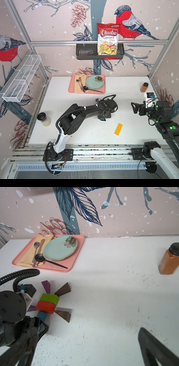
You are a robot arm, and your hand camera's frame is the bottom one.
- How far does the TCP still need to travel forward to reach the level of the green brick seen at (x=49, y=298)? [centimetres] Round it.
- 23 centimetres ahead.
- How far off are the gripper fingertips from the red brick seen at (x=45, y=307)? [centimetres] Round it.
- That's about 30 centimetres.
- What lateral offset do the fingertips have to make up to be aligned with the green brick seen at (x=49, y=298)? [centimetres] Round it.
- Approximately 14 centimetres left.
